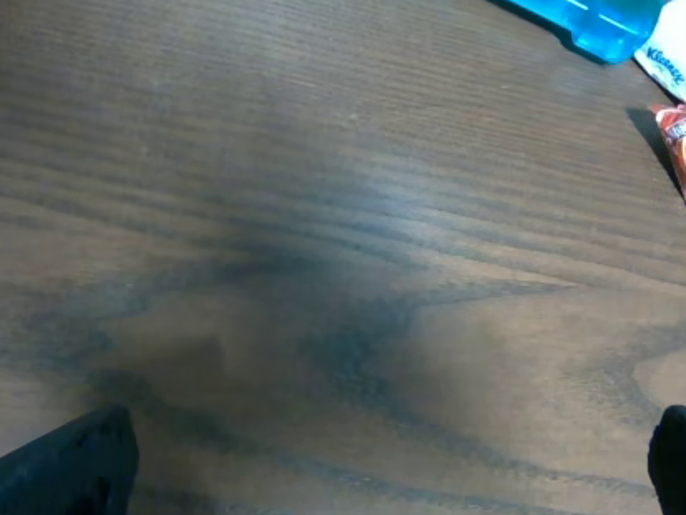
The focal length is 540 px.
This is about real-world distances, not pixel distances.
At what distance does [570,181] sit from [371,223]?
98mm

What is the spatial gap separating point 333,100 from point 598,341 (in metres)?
0.15

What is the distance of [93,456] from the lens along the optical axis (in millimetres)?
93

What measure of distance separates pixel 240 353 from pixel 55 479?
101mm

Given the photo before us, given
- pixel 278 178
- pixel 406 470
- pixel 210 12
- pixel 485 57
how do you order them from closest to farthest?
pixel 406 470 < pixel 278 178 < pixel 210 12 < pixel 485 57

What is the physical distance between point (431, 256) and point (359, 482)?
86 millimetres

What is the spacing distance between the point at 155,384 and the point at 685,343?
0.683 feet

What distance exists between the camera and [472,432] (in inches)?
7.42

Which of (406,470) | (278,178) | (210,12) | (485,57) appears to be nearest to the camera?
(406,470)

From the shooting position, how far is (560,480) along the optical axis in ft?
0.62

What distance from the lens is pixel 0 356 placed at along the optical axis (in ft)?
0.56

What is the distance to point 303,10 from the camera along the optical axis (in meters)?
0.24

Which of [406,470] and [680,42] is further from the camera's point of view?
[680,42]

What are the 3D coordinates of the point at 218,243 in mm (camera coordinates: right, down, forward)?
(-44, -5, 196)

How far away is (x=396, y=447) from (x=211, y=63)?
0.538 feet

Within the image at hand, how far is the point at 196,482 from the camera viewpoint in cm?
16.8

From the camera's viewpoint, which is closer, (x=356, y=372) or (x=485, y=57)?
(x=356, y=372)

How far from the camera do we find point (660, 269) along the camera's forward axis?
8.99 inches

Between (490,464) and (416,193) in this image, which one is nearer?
(490,464)

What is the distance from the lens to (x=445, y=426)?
0.19 meters

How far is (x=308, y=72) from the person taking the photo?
229 millimetres

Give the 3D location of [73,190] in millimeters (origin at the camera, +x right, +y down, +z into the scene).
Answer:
(-92, -23, 193)

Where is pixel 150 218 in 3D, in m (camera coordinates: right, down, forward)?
(-0.067, -0.014, 0.194)
